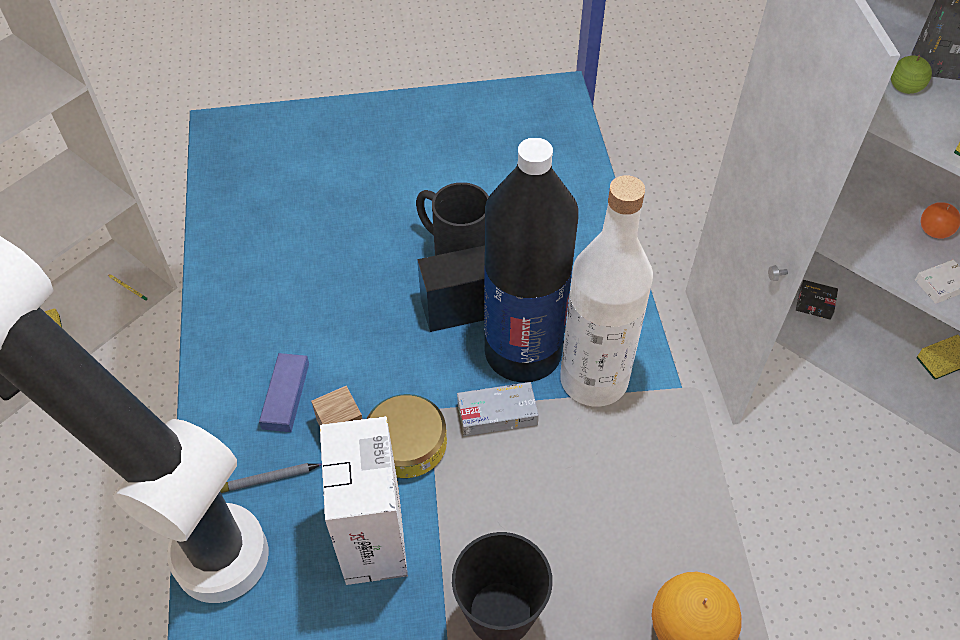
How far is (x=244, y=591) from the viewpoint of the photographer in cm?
91.5

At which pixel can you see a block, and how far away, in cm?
[284, 392], 103.2 cm

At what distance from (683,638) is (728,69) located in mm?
2150

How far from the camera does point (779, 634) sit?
1760 millimetres

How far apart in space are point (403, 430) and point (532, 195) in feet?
0.95

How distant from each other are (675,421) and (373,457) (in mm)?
359

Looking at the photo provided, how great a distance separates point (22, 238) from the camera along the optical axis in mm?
1918

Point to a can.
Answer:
(413,433)

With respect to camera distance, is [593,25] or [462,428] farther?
[593,25]

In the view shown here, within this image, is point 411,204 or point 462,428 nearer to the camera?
point 462,428

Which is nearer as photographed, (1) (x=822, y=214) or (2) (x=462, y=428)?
(2) (x=462, y=428)

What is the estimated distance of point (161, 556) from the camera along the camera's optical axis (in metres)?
1.85

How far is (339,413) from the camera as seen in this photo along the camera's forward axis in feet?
3.25

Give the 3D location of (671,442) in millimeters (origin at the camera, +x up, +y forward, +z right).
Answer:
(-130, 1013, 203)

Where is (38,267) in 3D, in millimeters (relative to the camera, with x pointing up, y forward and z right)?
(37, 678, -313)

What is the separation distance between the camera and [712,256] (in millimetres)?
2005

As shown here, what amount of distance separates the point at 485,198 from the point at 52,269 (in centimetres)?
155.8

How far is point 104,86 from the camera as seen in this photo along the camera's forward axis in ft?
8.68

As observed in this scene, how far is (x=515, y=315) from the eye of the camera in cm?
96.0
